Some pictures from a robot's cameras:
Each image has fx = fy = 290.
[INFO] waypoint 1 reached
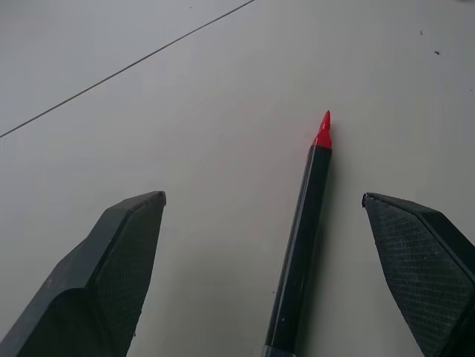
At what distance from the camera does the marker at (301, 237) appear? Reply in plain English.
About 118mm from the camera.
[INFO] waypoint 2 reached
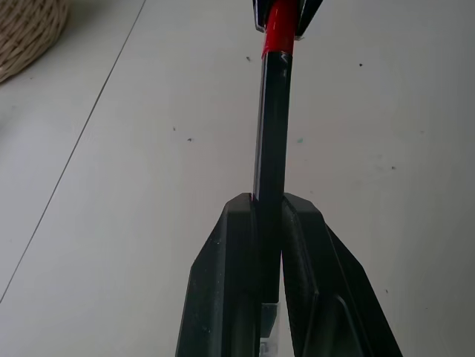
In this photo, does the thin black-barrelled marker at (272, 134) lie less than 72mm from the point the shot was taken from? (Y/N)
N.
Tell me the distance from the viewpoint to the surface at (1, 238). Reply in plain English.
Roughly 220mm from the viewpoint.
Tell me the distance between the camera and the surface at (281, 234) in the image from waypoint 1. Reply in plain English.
126mm or so.
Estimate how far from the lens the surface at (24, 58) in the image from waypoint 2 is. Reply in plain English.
323mm or so.
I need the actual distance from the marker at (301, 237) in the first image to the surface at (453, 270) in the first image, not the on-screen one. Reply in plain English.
They're about 61mm apart.
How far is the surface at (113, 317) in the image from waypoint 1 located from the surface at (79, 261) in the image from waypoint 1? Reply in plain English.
15mm or so.
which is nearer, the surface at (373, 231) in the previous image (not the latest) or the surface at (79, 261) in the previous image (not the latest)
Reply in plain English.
The surface at (79, 261) in the previous image (not the latest) is the nearer one.
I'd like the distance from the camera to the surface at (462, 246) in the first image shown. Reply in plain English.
63mm from the camera.
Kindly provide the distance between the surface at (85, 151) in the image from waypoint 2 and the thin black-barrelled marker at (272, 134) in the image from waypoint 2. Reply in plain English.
Roughly 203mm.
